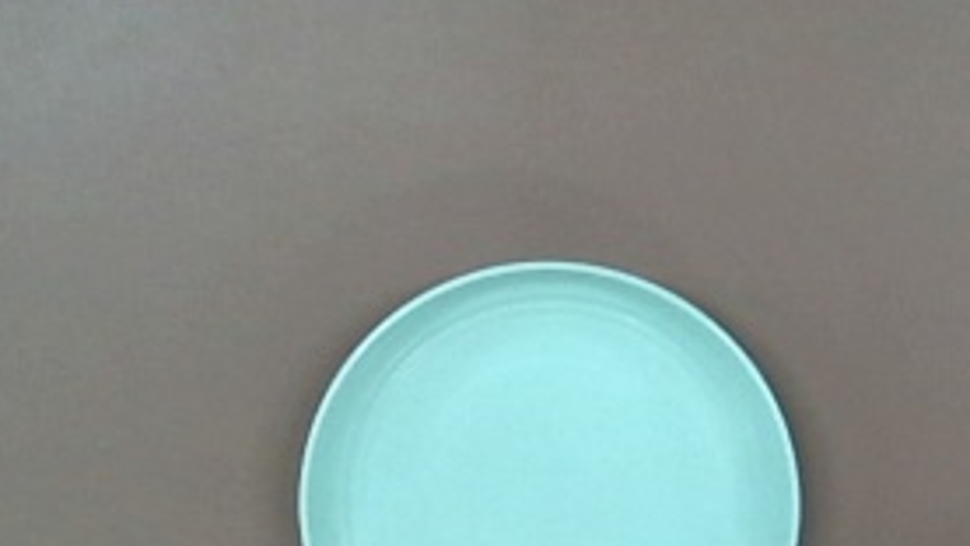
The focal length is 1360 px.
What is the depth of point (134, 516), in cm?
56.6
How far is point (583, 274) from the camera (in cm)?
52.9
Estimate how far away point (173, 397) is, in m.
0.559
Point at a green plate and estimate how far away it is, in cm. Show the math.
Position in the image: (544, 470)
Endpoints: (302, 505), (796, 505)
Span in the image = 796 - 302 = 494 px
Real span: about 19.8 cm
Depth = focal length * real span / span in the image = 1360 * 19.8 / 494 = 54.5 cm
